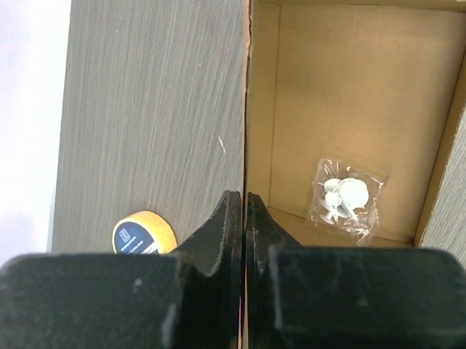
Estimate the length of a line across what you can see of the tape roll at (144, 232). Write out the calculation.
Real size: about 10.0 cm
Edges: (113, 232), (173, 232)
Apparent size = 173 - 113 = 60 px
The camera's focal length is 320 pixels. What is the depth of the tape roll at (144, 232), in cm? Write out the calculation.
Depth = focal length * real size / apparent size = 320 * 10.0 / 60 = 53.3 cm
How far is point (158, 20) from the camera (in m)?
0.448
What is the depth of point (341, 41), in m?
0.329
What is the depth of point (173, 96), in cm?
46.3
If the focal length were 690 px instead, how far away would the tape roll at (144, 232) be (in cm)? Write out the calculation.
Depth = focal length * real size / apparent size = 690 * 10.0 / 60 = 115.0 cm
